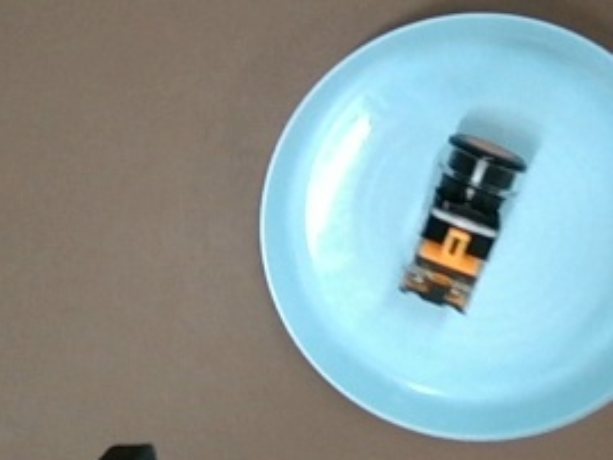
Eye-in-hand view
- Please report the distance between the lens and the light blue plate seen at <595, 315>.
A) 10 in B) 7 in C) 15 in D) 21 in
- C
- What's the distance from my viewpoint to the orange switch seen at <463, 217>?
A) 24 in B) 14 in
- B
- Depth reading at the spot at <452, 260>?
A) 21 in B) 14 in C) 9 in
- B
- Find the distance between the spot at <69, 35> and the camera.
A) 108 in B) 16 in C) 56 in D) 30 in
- B
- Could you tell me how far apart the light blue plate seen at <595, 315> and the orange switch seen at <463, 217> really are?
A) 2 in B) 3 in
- B
